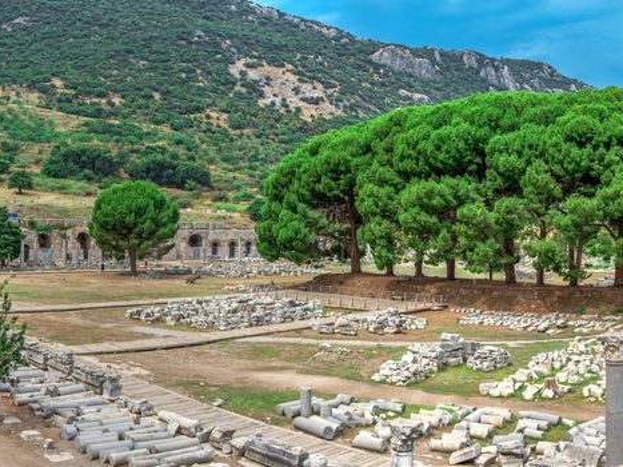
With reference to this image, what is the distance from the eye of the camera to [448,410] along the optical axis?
19893 millimetres

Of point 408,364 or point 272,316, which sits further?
point 272,316

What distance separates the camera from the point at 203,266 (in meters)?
80.4

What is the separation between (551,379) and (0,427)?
1355 centimetres

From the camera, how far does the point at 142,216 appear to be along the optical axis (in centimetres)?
6725

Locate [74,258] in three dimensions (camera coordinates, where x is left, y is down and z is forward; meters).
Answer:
(22.46, 2.35, 81.72)

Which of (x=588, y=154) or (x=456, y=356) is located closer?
(x=456, y=356)

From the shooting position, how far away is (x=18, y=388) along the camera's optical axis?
2198cm

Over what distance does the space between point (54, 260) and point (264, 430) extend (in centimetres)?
6571

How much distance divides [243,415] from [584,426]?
8.33 meters

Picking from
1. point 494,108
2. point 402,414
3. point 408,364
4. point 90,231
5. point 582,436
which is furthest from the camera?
point 90,231

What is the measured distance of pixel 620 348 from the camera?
1204cm

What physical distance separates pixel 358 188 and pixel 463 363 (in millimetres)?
24928

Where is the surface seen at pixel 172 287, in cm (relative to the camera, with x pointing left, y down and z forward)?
(955, 376, 5885)

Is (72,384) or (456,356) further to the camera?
(456,356)

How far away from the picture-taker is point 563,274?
135 ft

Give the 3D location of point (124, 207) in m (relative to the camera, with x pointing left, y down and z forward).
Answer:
(14.47, -2.04, 66.56)

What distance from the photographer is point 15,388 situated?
22.0 meters

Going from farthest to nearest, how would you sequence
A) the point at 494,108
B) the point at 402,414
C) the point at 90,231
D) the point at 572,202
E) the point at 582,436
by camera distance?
the point at 90,231
the point at 494,108
the point at 572,202
the point at 402,414
the point at 582,436

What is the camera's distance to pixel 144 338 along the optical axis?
34093 mm

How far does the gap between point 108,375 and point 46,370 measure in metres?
3.59

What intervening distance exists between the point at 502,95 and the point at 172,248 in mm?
43459

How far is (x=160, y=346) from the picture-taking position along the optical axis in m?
31.7
